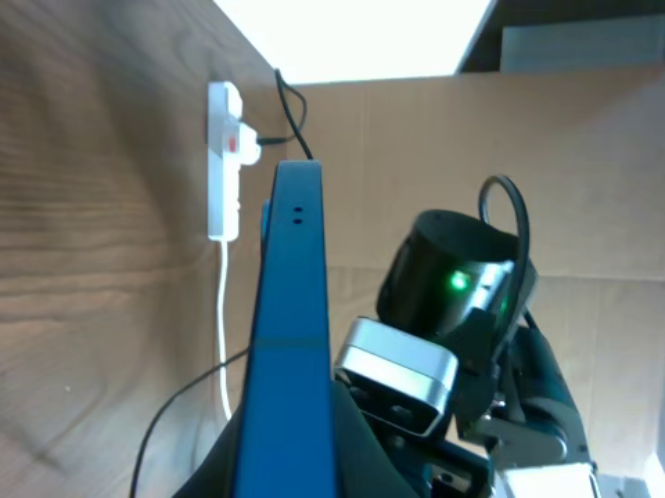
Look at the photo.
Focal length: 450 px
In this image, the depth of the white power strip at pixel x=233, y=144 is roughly 56.9 cm.
